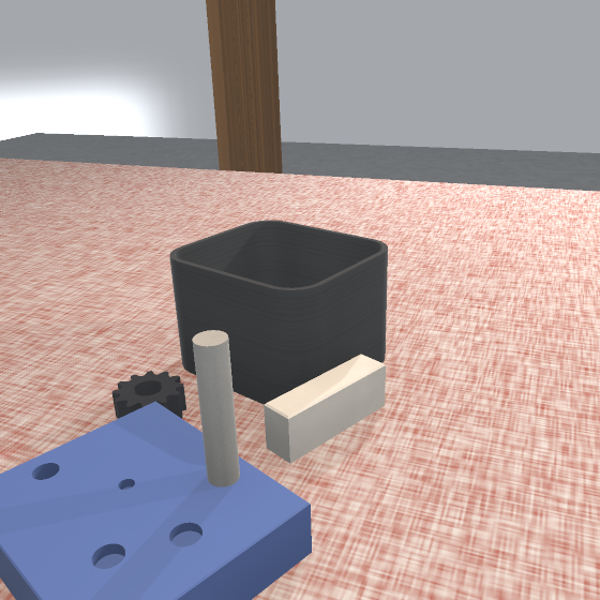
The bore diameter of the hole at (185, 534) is 10 millimeters.
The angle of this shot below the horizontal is 23°.
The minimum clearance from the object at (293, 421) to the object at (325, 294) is 6 millimeters.
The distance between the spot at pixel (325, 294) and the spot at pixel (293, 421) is 58 millimeters.
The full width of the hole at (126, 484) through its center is 6 millimeters.
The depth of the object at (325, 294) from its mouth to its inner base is 58 millimeters.
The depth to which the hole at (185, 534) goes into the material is 3 millimeters.
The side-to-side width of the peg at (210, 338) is 11 millimeters.
